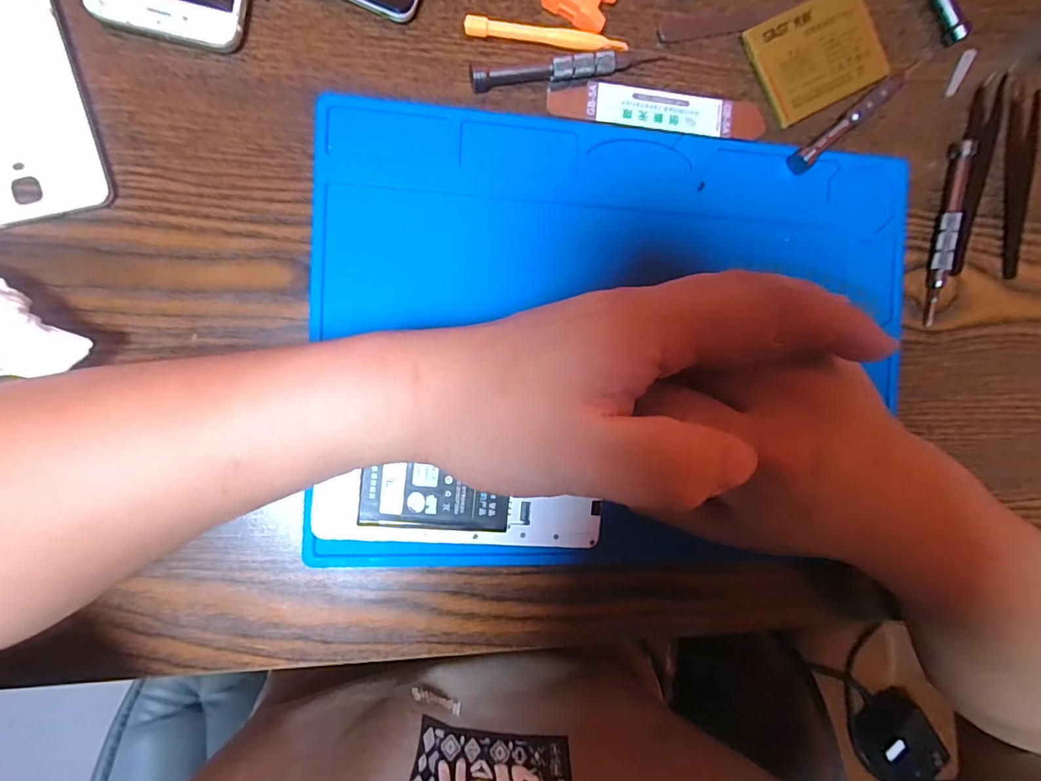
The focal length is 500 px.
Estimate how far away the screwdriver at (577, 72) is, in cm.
25.2
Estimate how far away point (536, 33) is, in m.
0.249
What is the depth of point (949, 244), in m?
0.279
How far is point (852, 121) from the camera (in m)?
0.269
